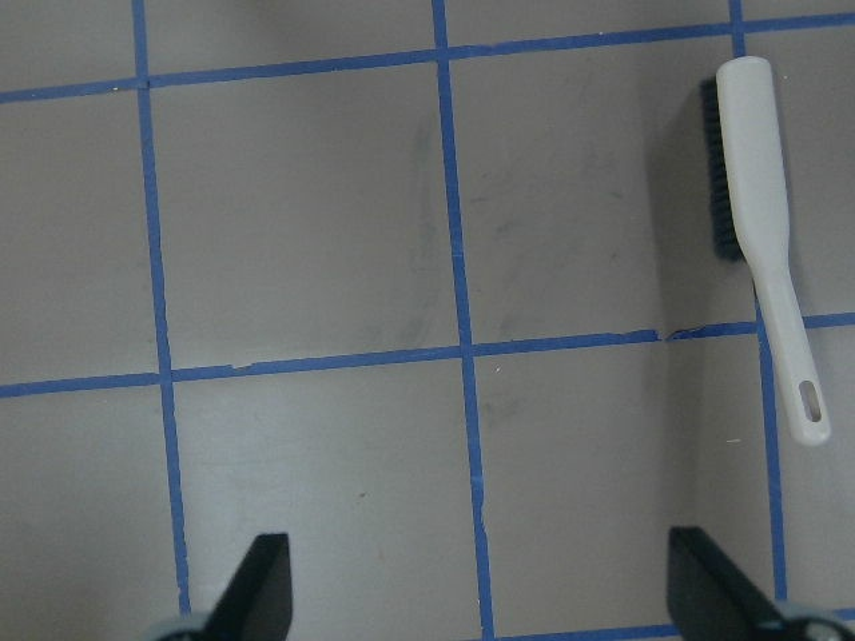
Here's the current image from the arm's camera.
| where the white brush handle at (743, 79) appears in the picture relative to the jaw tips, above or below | above |
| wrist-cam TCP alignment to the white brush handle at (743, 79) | right by 216 mm / up by 207 mm |
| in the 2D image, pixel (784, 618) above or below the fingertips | below |
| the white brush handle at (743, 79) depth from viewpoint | 450 mm |
